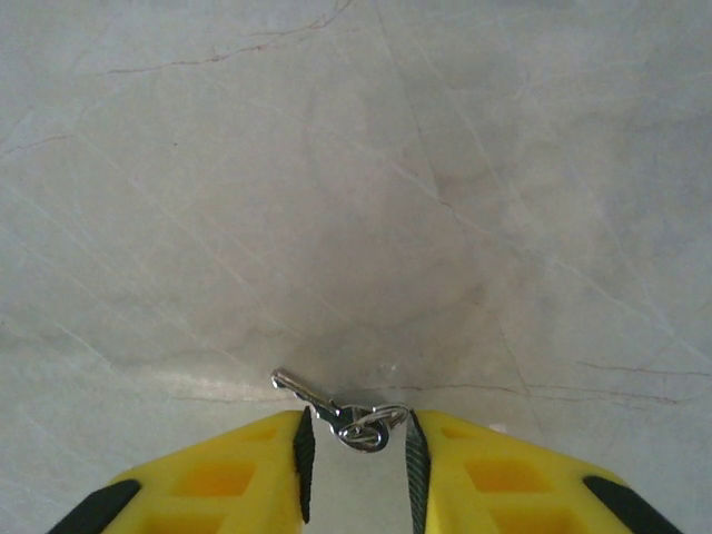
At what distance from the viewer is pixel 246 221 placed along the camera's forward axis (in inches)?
3.64

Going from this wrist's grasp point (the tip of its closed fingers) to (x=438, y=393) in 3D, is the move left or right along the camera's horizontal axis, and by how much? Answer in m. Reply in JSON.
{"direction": "right", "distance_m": 0.018}

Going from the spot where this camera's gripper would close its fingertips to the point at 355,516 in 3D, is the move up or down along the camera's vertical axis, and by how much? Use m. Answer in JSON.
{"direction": "down", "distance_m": 0.029}

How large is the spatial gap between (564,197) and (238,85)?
0.07 meters

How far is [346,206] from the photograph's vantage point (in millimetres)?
88

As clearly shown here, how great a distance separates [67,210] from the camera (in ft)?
0.33

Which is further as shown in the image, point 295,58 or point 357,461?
point 357,461

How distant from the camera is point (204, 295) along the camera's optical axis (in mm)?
100

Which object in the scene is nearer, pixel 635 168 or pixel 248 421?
pixel 635 168

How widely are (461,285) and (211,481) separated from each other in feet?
0.19

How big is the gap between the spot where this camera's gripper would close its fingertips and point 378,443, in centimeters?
1.3

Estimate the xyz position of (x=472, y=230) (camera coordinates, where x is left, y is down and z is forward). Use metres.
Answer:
(-0.024, -0.007, 0.085)

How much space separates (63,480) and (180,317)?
72 millimetres

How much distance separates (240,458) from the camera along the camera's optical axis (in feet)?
0.23

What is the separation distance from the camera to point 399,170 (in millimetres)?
84

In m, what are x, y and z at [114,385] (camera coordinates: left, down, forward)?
(0.061, 0.030, 0.113)

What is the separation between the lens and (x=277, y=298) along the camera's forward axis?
9.7cm

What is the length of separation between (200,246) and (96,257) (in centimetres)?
2.7

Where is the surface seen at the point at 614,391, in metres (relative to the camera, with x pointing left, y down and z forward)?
(-0.055, 0.025, 0.090)

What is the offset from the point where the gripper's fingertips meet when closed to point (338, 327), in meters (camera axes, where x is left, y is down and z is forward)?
(0.004, -0.022, 0.004)

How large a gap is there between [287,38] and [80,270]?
0.07m

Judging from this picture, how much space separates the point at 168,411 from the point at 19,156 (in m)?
0.07

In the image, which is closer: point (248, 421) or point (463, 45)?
point (463, 45)

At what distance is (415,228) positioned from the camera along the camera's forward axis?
8.7 centimetres

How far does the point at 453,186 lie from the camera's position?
8.3cm
